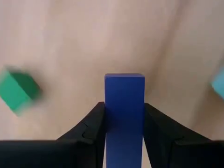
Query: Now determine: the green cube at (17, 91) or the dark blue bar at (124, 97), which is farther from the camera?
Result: The green cube.
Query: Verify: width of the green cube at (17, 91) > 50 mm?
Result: No.
